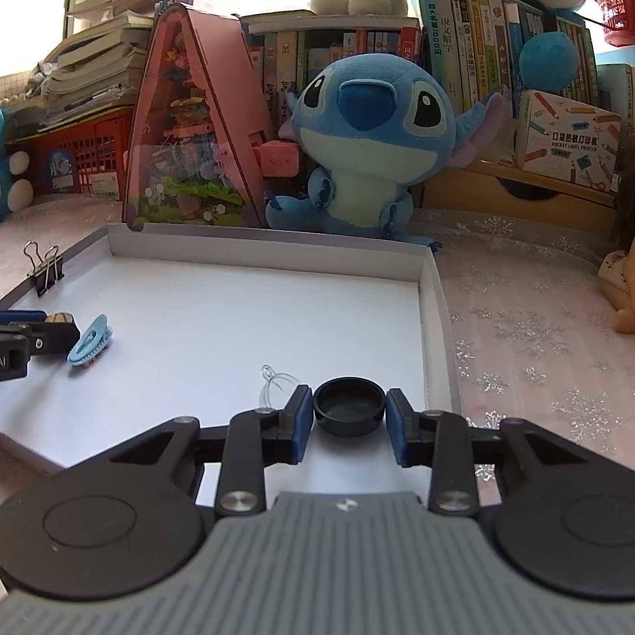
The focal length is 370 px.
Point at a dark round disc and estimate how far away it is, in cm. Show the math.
Pixel: (348, 405)
Opposite edges: (349, 377), (349, 437)
Size in pixels = 437 - 377 = 60 px
Physical size ≈ 2.7 cm
Depth = focal length · physical size / size in pixels = 370 · 2.7 / 60 = 16.7 cm
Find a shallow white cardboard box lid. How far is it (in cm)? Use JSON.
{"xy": [202, 306], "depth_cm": 24.8}
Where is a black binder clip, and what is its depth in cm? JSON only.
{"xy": [45, 273], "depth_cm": 22.3}
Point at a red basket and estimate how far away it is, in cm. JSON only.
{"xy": [75, 158], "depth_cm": 43.4}
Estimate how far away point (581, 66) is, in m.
0.315
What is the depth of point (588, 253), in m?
0.351
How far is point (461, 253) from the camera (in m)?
0.351
